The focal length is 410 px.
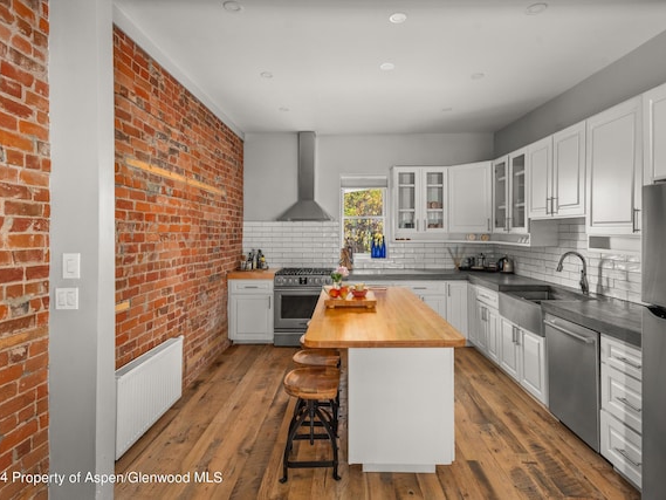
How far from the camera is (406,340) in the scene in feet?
6.95

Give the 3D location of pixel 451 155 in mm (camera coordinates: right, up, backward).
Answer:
(1668, 1337, -5685)

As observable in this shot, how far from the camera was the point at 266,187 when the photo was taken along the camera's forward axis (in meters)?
5.80

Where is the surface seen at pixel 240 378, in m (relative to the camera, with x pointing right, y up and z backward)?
(-0.91, -1.27, -4.02)

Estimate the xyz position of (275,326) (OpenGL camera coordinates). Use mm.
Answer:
(-717, -953, -5086)

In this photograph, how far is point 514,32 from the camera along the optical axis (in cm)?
282

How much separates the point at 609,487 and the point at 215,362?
364cm

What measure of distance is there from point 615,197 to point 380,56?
6.59ft

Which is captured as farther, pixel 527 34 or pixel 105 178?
pixel 527 34

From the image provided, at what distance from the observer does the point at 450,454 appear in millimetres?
2345

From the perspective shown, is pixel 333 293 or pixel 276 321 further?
pixel 276 321

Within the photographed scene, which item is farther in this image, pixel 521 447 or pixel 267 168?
pixel 267 168

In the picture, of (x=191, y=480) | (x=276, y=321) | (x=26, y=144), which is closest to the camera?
(x=26, y=144)

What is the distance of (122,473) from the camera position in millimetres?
2433

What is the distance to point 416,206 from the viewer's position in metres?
5.38

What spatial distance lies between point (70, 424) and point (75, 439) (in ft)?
0.26

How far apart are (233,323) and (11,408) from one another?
129 inches

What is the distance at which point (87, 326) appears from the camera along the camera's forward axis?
2.05 metres

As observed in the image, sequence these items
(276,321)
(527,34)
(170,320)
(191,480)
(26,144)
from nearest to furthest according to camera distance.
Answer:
1. (26,144)
2. (191,480)
3. (527,34)
4. (170,320)
5. (276,321)

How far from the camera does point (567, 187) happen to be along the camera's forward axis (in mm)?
3344

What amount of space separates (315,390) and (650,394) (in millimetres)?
1687

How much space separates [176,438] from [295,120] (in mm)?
3741

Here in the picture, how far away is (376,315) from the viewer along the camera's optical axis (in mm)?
2751
